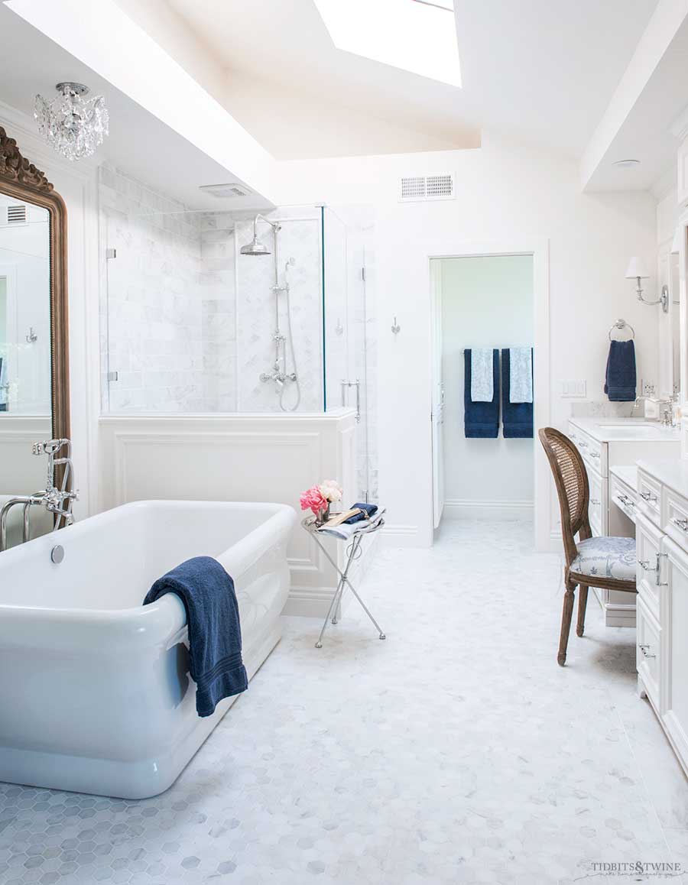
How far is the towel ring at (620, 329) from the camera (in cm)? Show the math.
Edges: (608, 333), (635, 333)
True size ≈ 16.7 cm
Size in pixels = 635 - 608 = 27 px
Focal length ≈ 720 px
Depth = focal length · true size / size in pixels = 720 · 16.7 / 27 = 445.3 cm
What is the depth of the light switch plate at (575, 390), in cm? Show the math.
Edges: (560, 389), (587, 389)
True size ≈ 17.3 cm
Size in pixels = 587 - 560 = 27 px
Depth = focal length · true size / size in pixels = 720 · 17.3 / 27 = 461.3 cm
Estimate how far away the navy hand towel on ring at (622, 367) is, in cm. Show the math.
Edges: (620, 340), (620, 402)
True size ≈ 37.8 cm
Size in pixels = 402 - 340 = 62 px
Depth = focal length · true size / size in pixels = 720 · 37.8 / 62 = 439.0 cm
